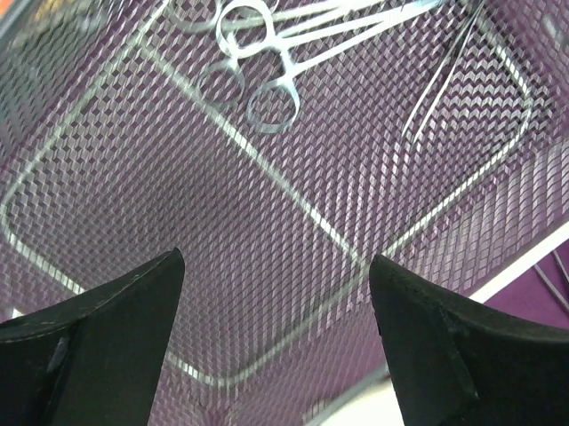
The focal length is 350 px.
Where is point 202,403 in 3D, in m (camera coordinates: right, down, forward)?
(-0.062, 0.154, 0.283)

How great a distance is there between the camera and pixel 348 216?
0.238m

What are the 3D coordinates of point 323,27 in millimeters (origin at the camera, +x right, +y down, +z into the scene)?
(26, -108, 199)

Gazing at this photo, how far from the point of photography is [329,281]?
0.829ft

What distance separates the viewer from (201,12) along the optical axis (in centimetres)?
19.5

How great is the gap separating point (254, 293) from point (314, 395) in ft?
0.357

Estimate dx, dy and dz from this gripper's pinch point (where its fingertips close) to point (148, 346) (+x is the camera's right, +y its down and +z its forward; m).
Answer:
(-0.040, 0.023, -0.039)

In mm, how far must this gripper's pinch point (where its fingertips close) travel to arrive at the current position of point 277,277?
104

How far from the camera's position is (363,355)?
0.277 m

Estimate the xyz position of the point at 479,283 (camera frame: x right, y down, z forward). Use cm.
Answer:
(11.3, 3.8, 19.4)

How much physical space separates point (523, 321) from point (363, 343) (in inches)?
8.28

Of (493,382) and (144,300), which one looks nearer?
(493,382)

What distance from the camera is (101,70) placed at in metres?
0.202

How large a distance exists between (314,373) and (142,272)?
0.212 m

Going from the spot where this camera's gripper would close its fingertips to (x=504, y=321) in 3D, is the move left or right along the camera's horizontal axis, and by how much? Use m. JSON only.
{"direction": "right", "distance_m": 0.051}

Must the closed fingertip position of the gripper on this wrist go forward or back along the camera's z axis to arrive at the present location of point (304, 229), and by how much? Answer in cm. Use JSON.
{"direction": "forward", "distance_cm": 9.0}

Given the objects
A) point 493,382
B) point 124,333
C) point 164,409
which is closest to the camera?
point 493,382

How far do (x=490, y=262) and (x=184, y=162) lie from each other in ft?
0.633

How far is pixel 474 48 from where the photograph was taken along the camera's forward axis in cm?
20.9

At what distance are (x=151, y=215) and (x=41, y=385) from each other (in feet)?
0.579

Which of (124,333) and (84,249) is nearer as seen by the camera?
(124,333)

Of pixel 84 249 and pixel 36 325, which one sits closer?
pixel 36 325

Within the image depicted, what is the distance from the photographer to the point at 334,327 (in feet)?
0.876

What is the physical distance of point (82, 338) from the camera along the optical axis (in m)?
0.074

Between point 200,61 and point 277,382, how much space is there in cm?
24.3

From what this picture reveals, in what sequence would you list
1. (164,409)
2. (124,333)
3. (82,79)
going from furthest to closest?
(164,409), (82,79), (124,333)

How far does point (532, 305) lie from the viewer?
0.890 ft
